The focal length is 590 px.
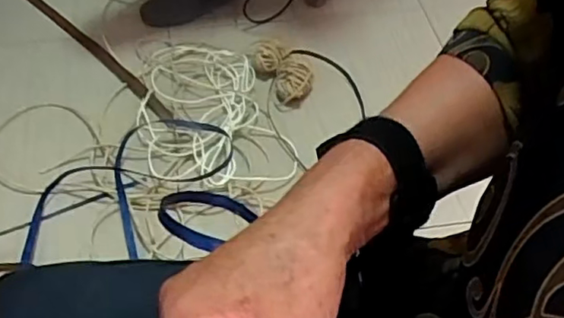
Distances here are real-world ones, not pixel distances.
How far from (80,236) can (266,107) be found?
0.441 m

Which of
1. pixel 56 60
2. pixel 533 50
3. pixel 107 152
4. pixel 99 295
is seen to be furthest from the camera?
pixel 56 60

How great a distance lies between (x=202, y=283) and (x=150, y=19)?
1.223 m

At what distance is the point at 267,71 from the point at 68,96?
0.440 metres

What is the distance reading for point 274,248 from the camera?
0.256 m

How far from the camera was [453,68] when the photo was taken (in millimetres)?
342

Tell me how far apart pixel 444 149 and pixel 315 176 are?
79 millimetres

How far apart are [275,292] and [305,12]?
123.4 cm

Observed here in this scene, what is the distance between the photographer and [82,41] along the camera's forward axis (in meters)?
1.294

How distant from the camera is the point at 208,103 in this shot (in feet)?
4.005

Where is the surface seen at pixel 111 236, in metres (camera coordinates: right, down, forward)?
(-0.294, 0.133, 1.020)

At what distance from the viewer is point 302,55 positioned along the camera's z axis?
126.8 cm

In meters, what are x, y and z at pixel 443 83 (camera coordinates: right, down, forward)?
(0.092, -0.043, 0.337)

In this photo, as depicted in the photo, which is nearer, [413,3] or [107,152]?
[107,152]

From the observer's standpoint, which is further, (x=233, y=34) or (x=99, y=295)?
(x=233, y=34)

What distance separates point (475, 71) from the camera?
1.100ft

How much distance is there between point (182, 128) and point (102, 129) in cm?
16.6

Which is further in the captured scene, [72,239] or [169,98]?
[169,98]

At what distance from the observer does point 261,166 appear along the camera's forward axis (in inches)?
43.18

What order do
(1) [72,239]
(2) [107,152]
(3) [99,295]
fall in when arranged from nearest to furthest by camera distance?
(3) [99,295], (1) [72,239], (2) [107,152]

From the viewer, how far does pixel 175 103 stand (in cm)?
120.7

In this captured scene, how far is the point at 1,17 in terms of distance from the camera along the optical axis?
1368mm

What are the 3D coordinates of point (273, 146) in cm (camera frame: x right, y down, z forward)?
(-1.7, -2.4, 114.5)
